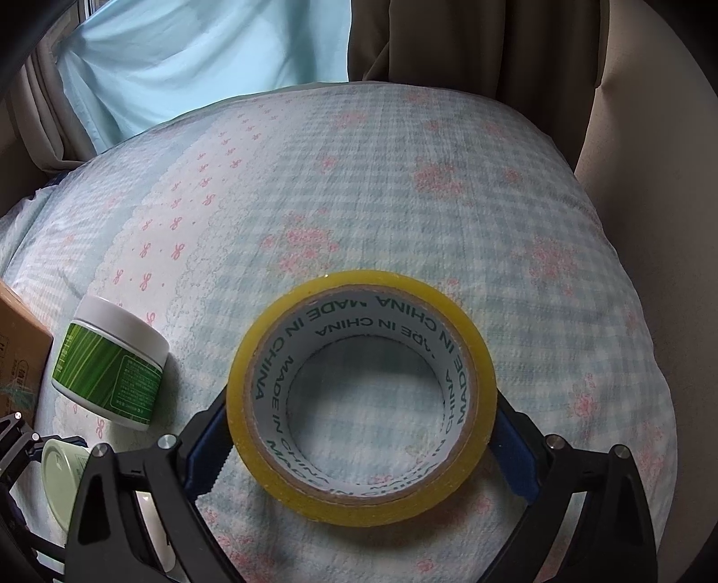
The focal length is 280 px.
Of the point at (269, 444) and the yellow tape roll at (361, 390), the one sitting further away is the yellow tape roll at (361, 390).
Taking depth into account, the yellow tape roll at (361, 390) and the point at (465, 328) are 56 millimeters apart.
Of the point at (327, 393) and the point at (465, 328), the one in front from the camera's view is the point at (465, 328).
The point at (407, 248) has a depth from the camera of 163 millimeters.
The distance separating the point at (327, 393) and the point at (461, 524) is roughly 89 millimeters.
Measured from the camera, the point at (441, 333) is 103 millimeters away.
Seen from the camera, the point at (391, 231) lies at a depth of 170 millimeters.
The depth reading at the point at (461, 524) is 86 millimeters.
